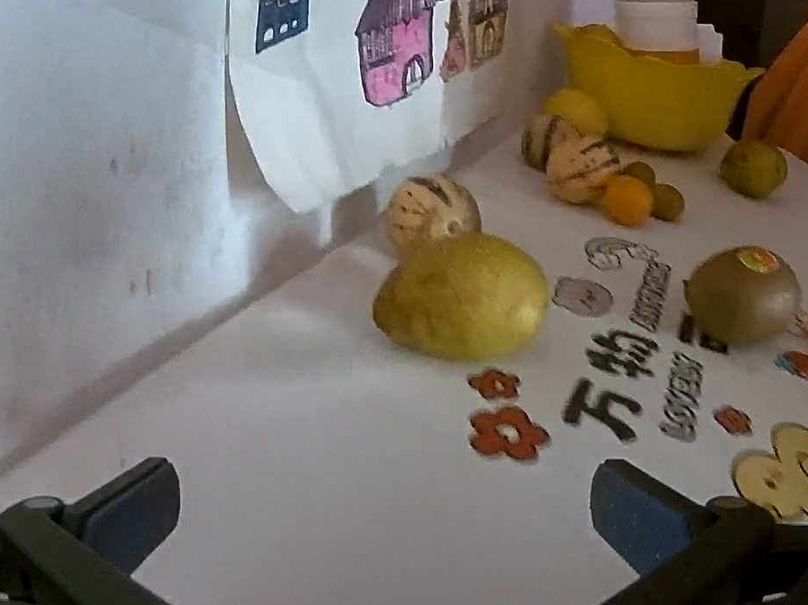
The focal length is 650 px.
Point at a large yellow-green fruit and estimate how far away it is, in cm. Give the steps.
Pixel: (468, 295)
Edge pixels: (388, 277), (544, 316)
Size in pixels = sqrt((544 - 388)**2 + (316 - 277)**2) = 161 px
True size ~ 6.6 cm
Depth = focal length * true size / size in pixels = 650 * 6.6 / 161 = 26.6 cm
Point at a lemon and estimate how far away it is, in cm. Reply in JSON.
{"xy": [575, 107], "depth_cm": 53.9}
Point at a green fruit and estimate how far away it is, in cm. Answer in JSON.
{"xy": [753, 169], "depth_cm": 48.4}
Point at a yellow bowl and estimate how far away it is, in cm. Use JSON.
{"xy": [671, 107], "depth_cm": 53.0}
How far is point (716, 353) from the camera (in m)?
0.296
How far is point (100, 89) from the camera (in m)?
0.196
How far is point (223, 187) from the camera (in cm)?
27.0
